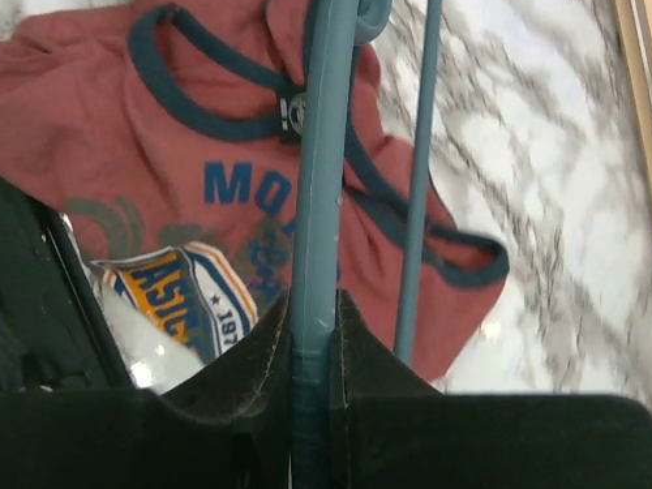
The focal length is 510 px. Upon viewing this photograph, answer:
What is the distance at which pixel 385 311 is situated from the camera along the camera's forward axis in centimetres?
36.5

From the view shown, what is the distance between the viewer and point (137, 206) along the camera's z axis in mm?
331

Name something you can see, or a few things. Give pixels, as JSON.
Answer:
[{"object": "hanger", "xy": [331, 115]}]

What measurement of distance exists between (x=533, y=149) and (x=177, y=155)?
30.5cm

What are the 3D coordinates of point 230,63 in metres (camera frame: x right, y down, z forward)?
(-0.065, -0.123, 0.347)

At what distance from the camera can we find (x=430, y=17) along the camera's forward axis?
0.428 meters

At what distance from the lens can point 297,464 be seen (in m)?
0.102

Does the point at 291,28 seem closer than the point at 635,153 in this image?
Yes

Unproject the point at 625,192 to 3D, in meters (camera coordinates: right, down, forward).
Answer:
(0.272, -0.047, 0.455)

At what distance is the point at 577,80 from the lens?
1.495 ft

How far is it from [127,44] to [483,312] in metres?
0.298

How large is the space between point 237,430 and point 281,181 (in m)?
0.260

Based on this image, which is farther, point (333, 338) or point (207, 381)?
point (333, 338)

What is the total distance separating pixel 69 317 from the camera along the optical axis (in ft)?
1.187

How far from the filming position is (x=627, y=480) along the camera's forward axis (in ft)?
0.099

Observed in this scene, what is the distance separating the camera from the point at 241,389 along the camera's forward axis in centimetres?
8.1

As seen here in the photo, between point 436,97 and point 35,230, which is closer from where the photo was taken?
point 35,230
